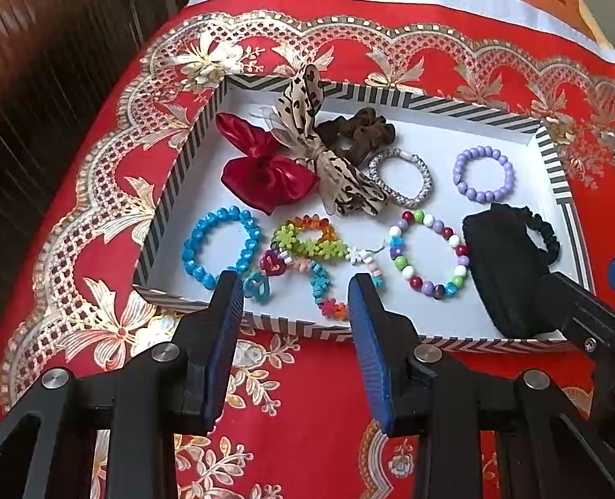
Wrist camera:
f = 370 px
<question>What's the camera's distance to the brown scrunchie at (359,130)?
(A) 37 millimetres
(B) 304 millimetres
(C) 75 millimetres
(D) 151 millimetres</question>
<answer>(B)</answer>
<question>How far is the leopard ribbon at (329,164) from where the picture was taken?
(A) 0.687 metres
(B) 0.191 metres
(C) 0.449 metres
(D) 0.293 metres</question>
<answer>(D)</answer>
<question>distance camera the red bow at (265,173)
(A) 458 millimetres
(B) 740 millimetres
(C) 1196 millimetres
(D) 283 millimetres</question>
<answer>(D)</answer>
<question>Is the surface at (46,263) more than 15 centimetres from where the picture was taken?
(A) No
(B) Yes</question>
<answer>(B)</answer>
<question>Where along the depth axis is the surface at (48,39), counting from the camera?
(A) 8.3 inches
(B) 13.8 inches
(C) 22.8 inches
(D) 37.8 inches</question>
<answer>(B)</answer>
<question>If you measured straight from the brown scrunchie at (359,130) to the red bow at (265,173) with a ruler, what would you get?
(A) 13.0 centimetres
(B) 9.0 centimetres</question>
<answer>(B)</answer>
